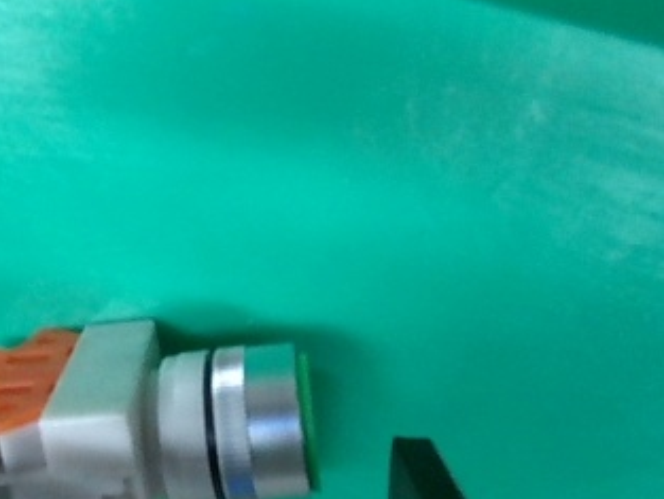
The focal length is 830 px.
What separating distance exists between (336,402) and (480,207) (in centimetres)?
4.7

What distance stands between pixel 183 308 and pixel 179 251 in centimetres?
1.2

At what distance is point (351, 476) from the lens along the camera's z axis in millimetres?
172

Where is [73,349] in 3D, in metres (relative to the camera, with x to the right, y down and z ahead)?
(-0.047, 0.018, 0.147)

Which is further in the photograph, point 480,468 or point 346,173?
point 480,468

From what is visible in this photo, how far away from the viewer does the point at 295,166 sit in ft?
0.49

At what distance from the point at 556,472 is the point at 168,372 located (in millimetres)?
83

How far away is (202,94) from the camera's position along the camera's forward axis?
144 mm

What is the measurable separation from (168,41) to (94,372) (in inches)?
2.31

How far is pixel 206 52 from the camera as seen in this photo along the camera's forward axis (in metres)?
0.14

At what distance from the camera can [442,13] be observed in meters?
0.14

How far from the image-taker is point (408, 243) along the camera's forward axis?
0.16 meters

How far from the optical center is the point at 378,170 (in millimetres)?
151

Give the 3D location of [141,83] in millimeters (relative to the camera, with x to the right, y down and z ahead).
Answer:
(-34, -29, 142)

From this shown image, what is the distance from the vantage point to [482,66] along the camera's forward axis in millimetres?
146

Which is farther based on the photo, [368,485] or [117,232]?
[368,485]

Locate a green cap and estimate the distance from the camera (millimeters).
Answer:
[308, 421], 143 millimeters
